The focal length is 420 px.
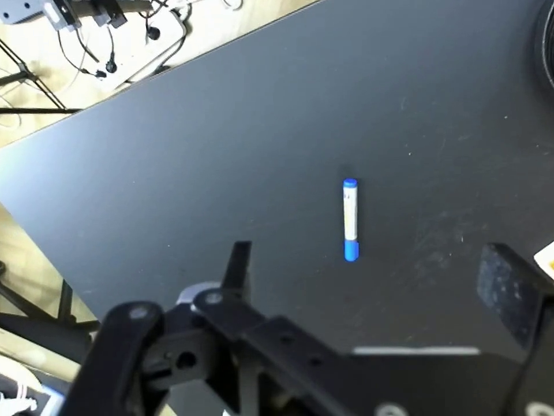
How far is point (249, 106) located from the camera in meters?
0.537

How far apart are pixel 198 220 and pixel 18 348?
1137mm

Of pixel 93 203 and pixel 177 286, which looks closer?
pixel 93 203

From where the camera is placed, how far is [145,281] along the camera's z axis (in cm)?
68.7

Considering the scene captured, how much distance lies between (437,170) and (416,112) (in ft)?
0.280

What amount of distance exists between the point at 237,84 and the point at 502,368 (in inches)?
19.06

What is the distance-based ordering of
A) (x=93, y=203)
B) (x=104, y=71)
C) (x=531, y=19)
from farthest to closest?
1. (x=104, y=71)
2. (x=93, y=203)
3. (x=531, y=19)

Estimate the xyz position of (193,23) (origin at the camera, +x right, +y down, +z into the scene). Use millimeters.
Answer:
(-251, -558, 1292)

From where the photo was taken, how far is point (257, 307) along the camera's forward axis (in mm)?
695

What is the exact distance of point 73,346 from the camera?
145.3 centimetres

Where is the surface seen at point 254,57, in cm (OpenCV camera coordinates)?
(-2.6, -18.0, 50.9)

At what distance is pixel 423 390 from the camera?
84 mm

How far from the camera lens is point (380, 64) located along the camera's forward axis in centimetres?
50.0

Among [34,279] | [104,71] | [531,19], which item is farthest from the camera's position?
[34,279]

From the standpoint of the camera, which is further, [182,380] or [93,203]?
[93,203]

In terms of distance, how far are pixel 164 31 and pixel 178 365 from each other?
1.356m

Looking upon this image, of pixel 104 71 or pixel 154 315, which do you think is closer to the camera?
pixel 154 315

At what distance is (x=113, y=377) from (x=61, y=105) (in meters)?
1.595

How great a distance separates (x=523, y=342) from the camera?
0.429ft

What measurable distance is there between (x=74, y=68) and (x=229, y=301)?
1531 millimetres

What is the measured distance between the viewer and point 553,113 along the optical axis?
0.510m

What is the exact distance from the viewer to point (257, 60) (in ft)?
1.675

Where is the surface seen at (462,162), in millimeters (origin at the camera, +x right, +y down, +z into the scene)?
(244, -60, 549)
